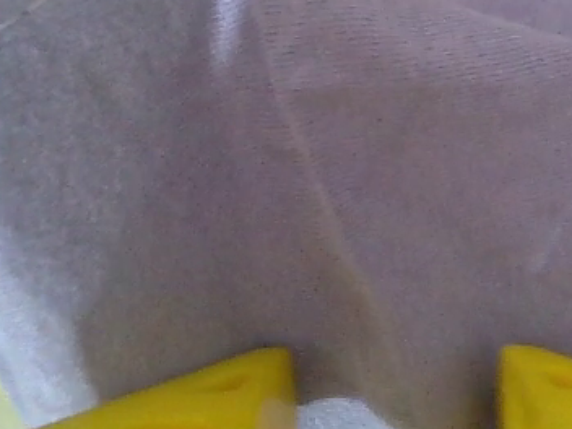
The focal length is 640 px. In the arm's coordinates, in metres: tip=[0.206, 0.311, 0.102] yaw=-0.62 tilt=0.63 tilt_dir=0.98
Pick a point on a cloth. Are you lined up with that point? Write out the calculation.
Cloth: pixel (533, 64)
Where the gripper would land if lowered straight down: (394, 381)
Gap right in the image: about 0.021 m
Gap up in the image: about 0.046 m
Image right, in the arm's axes = (cos(yaw), sin(yaw)) = (cos(-0.62), sin(-0.62)) = (0.814, -0.581)
Image up, in the arm's axes = (-sin(yaw), cos(yaw)) = (0.581, 0.814)
Move = gap right * image right + gap up * image up = 0.021 * (0.814, -0.581) + 0.046 * (0.581, 0.814) = (0.044, 0.025) m
New position = tip + move = (0.206, 0.311) + (0.044, 0.025) = (0.250, 0.336) m
Length of the move = sqrt(0.044^2 + 0.025^2) = 0.051 m
Lined up (within 0.02 m)? 0.051 >= 0.02, so no
